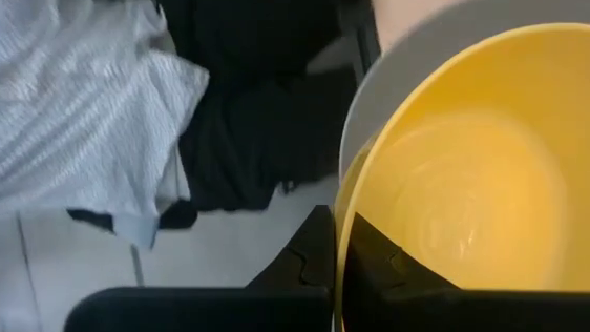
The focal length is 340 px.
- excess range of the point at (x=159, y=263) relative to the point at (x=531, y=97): 95 centimeters
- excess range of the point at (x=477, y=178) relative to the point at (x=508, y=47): 3 centimeters
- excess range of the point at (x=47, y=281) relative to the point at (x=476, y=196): 111 centimeters
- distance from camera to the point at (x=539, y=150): 13 centimeters
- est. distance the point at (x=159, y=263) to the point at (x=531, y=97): 112 centimeters
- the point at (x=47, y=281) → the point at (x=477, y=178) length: 151 centimeters
